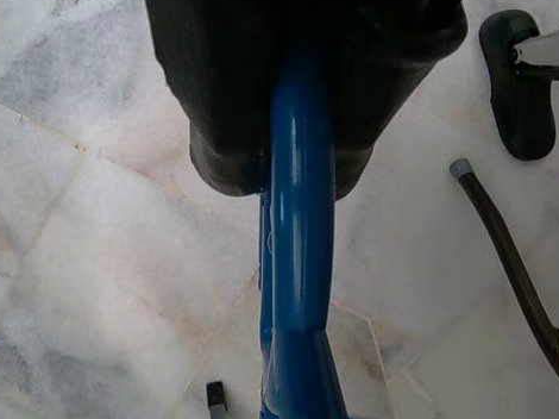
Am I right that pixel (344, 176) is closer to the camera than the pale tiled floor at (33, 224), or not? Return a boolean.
True
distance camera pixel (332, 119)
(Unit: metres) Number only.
0.071
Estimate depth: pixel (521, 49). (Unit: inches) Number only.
23.3
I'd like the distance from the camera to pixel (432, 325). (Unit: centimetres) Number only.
64.7
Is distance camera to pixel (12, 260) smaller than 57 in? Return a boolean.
True
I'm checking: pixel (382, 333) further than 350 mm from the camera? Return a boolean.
True
